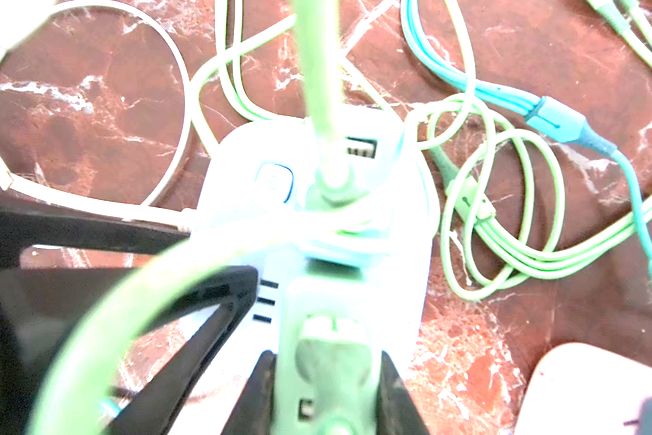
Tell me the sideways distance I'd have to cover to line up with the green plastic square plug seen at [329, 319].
Right: 0.3 cm.
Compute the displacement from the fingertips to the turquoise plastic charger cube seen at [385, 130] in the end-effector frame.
Right: 1.9 cm, up: 6.1 cm and forward: 2.1 cm.
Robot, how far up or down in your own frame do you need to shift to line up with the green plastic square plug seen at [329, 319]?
Up: 2.5 cm.
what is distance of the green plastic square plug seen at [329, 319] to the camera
Approx. 7.7 cm.
